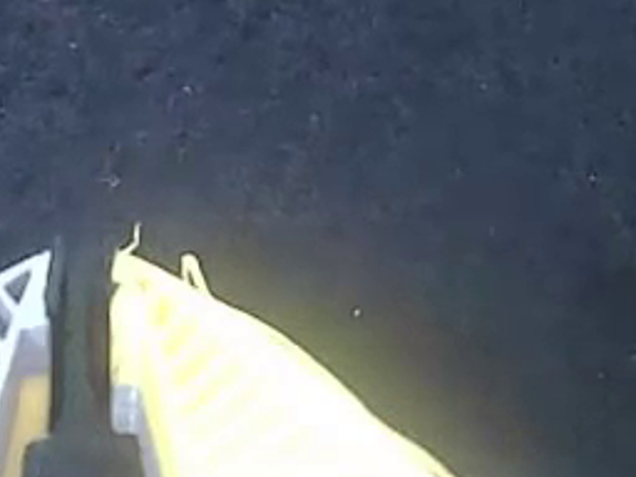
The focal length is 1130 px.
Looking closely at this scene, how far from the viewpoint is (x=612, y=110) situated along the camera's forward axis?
0.19 metres

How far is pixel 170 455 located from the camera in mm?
103

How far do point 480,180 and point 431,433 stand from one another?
41 mm

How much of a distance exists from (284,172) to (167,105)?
0.02m

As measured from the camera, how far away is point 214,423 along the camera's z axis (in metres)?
0.11

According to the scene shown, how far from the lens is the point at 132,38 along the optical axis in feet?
0.57

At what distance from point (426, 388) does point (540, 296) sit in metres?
0.02

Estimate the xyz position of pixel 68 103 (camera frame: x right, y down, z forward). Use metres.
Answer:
(-0.038, -0.020, 0.168)

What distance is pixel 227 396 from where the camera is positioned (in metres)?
0.11

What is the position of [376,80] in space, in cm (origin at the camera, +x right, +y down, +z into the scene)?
(0.9, -2.5, 18.3)

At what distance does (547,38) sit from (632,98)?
17mm

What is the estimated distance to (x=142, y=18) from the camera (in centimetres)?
17.4

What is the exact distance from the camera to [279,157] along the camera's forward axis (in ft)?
0.58

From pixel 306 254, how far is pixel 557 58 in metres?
0.06

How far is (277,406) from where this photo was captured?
10.9 cm

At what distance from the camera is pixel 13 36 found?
0.17 meters

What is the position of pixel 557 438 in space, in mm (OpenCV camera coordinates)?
(35, 29, 177)
